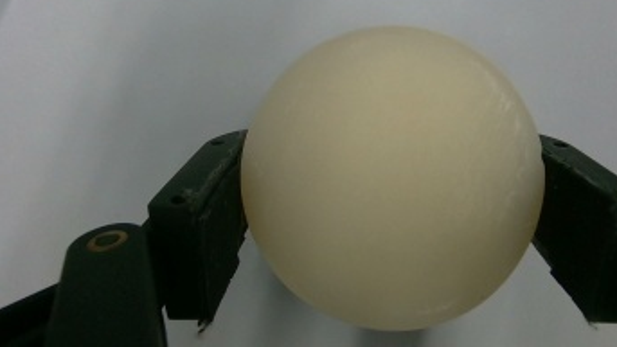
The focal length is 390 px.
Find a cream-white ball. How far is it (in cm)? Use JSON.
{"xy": [393, 173], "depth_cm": 7.3}
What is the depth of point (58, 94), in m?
0.126
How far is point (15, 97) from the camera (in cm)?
12.5
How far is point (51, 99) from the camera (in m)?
0.125
